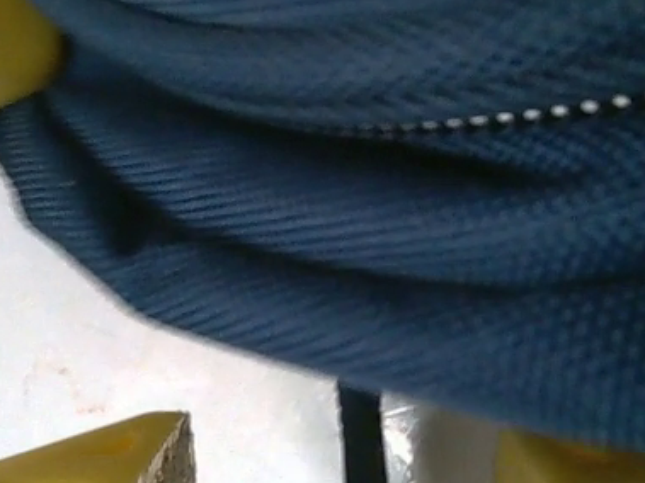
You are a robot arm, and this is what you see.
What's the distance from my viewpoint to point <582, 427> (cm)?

6.1

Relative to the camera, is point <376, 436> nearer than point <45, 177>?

no

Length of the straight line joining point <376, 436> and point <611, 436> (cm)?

4.6

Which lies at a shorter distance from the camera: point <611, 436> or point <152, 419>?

point <611, 436>

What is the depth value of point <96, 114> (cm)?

7.8

